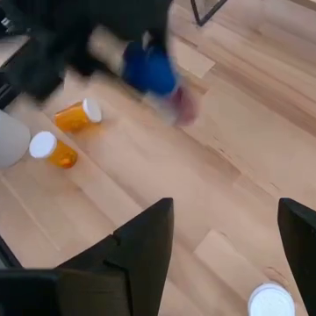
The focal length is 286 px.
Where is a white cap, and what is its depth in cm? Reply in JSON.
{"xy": [271, 301], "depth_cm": 27.8}
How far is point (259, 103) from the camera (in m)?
0.466
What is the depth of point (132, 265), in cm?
6.1
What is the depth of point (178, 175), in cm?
45.0
